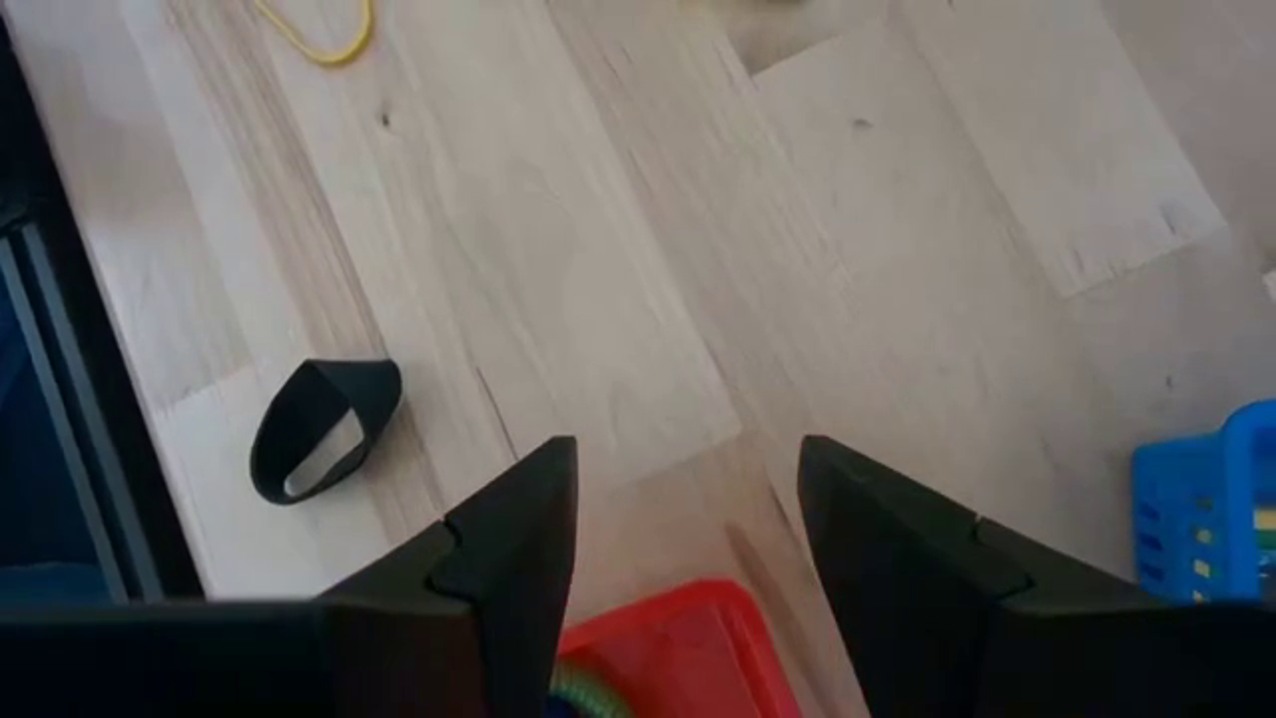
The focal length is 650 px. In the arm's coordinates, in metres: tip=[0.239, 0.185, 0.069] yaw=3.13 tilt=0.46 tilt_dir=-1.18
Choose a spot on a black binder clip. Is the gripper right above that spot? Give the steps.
Black binder clip: pixel (321, 431)
Where the gripper would land: (725, 437)
Error right in the image ≈ -0.129 m
Error up in the image ≈ 0.000 m
Image right, in the arm's axes = (cos(yaw), sin(yaw)) = (cos(3.13), sin(3.13)) = (-1.000, 0.012)
Image up, in the arm's axes = (-sin(yaw), cos(yaw)) = (-0.012, -1.000)
Move = error right * image right + error up * image up = -0.129 * (-1.000, 0.012) + 0.000 * (-0.012, -1.000) = (0.129, -0.002) m
Target = tip + move = (0.239, 0.185) + (0.129, -0.002) = (0.368, 0.183) m
Distance to move = sqrt(0.129^2 + (-0.002)^2) = 0.129 m
Lined up (within 0.02 m)? 0.129 >= 0.02, so no
